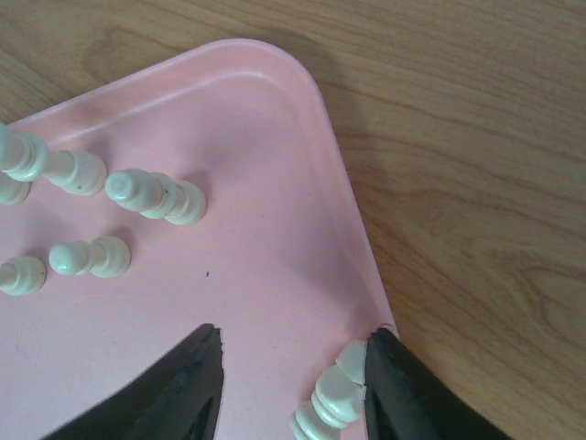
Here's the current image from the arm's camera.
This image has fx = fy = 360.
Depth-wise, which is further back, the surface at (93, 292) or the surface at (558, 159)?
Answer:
the surface at (93, 292)
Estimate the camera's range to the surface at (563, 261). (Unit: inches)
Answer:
about 4.6 inches
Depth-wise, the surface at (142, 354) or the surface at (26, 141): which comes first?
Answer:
the surface at (26, 141)
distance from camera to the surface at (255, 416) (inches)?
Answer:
about 5.0 inches
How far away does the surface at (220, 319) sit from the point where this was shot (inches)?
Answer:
about 5.2 inches
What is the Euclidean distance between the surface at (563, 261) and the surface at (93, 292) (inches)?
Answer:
about 6.7 inches
